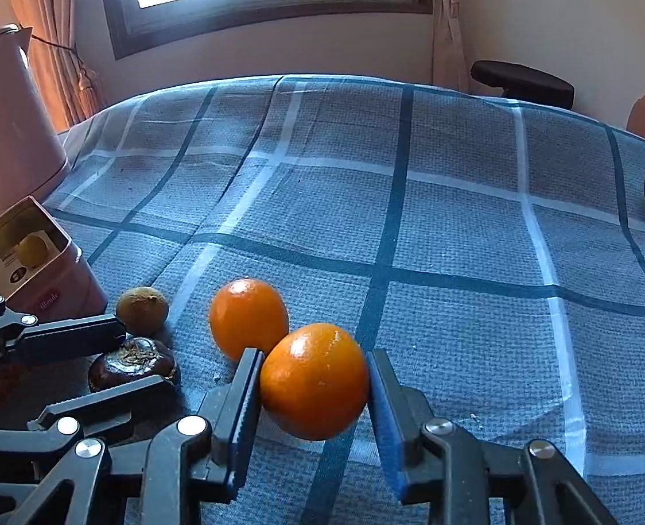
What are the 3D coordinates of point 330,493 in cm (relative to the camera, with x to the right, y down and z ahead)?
(0.4, 8.7, 11.2)

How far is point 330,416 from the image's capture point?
0.307 ft

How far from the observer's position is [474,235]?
21.7 cm

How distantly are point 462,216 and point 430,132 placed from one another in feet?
0.289

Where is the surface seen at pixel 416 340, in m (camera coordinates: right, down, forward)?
(0.046, 0.038, 0.163)

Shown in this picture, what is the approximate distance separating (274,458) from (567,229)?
0.813 ft

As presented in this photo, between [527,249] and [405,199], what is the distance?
94 millimetres

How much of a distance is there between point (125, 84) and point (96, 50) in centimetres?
16.3

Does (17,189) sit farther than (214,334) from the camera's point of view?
Yes

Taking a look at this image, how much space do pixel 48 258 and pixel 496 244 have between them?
1.113 ft

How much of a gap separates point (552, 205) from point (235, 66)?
125.2 centimetres

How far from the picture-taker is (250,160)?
11.30 inches

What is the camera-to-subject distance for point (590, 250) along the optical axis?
0.658 ft

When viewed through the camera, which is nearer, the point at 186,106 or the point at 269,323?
the point at 269,323

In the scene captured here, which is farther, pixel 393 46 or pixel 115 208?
pixel 393 46

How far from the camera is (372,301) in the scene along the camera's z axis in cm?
18.4

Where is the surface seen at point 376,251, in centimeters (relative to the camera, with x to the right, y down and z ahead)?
(3.3, -0.6, 21.2)

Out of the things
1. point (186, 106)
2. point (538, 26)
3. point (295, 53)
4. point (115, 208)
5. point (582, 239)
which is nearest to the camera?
point (582, 239)

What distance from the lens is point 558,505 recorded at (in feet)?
0.152

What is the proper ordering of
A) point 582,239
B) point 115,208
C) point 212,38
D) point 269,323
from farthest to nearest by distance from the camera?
point 212,38
point 115,208
point 582,239
point 269,323

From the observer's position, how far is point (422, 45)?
5.895ft

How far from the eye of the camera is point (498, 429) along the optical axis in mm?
123

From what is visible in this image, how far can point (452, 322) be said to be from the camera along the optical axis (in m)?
0.169
